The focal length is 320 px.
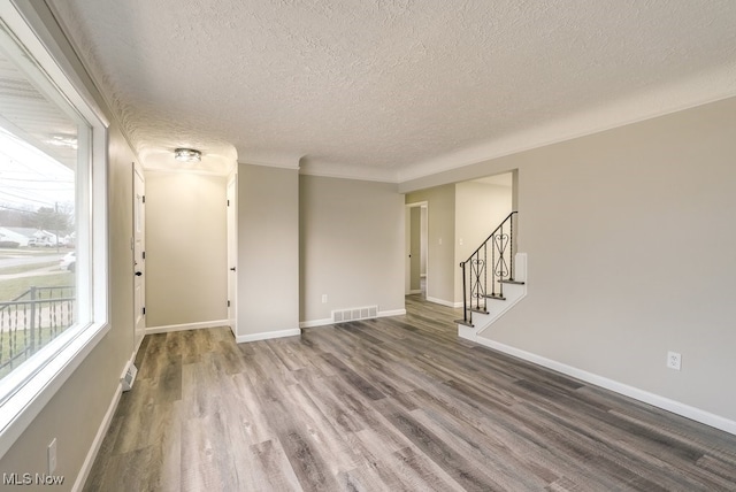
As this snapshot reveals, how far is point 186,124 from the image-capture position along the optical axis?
3.15 m

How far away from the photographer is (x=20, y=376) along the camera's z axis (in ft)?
4.09

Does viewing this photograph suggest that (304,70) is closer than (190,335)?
Yes

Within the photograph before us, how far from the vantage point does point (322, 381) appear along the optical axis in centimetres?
297

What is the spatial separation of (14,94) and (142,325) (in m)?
3.60

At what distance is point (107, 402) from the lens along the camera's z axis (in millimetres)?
2221

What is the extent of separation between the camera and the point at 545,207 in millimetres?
3289

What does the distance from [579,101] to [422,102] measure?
130 centimetres

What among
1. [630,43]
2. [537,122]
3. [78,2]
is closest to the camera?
[78,2]

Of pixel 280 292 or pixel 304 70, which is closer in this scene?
pixel 304 70

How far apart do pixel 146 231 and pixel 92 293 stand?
100 inches

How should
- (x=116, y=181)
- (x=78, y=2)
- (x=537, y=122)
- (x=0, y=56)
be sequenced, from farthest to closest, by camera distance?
(x=537, y=122), (x=116, y=181), (x=78, y=2), (x=0, y=56)

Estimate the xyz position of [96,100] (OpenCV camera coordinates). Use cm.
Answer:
(-177, -95, 208)

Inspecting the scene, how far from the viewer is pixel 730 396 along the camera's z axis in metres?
2.19

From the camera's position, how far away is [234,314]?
447 cm

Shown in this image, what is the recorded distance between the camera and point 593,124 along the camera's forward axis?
288 cm

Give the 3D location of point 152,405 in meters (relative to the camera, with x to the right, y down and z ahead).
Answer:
(-1.70, 1.26, 2.52)

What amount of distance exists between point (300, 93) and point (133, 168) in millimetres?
2229

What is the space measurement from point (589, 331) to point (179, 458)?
3358 millimetres

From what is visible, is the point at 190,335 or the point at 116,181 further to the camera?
the point at 190,335

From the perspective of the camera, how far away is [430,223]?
22.0 ft

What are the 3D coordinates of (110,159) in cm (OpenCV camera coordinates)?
(-189, -64, 235)

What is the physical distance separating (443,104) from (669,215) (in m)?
1.96
